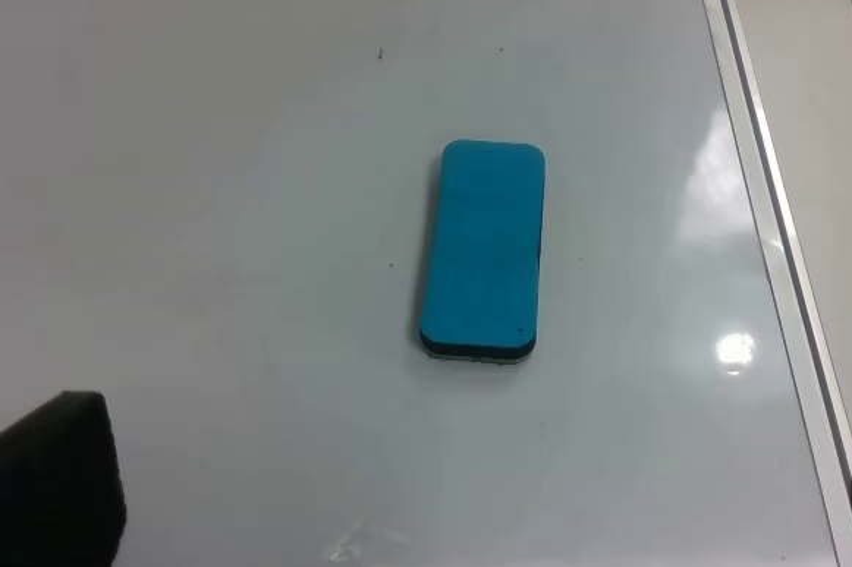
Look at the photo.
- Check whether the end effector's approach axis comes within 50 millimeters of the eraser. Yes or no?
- No.
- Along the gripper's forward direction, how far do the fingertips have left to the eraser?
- ~267 millimeters.
